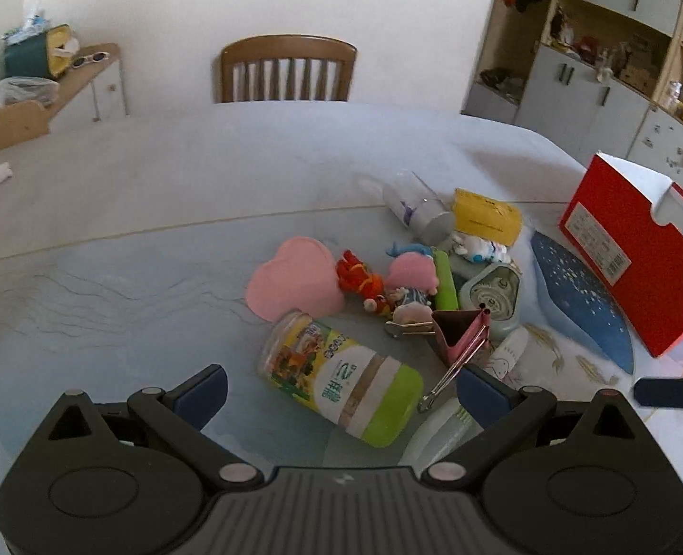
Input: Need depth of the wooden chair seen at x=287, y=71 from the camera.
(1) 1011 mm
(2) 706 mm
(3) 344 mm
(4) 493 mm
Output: 1
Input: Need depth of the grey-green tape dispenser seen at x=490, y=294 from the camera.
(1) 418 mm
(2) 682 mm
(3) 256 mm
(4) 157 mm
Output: 3
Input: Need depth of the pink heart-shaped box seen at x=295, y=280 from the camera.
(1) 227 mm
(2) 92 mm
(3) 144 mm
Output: 1
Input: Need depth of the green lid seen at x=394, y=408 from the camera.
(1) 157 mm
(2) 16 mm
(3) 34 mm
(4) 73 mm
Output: 1
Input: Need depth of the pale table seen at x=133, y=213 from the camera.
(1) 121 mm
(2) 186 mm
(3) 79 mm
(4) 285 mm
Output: 4
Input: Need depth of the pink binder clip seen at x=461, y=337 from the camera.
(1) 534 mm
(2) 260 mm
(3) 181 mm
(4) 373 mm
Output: 3
